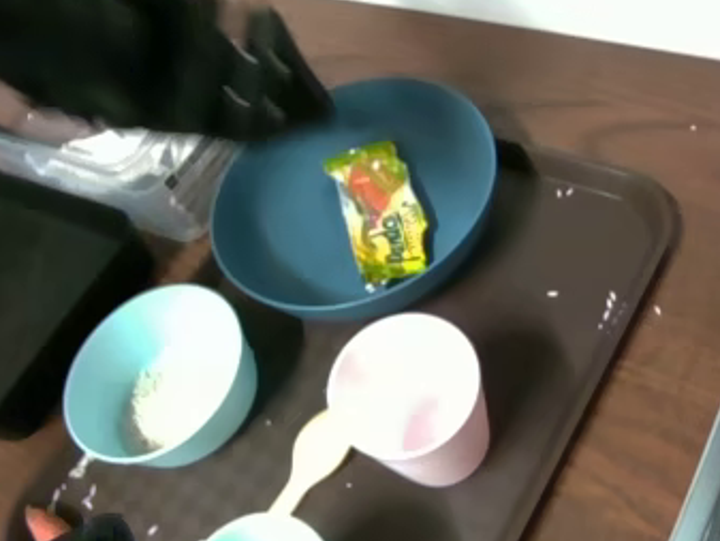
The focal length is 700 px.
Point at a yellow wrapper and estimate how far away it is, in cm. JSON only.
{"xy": [383, 214], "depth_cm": 46.3}
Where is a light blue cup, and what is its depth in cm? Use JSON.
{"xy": [180, 319], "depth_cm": 46.2}
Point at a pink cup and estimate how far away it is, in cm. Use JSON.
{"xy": [402, 394], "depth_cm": 37.6}
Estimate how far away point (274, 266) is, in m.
0.493
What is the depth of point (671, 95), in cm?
51.2
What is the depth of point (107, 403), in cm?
45.2
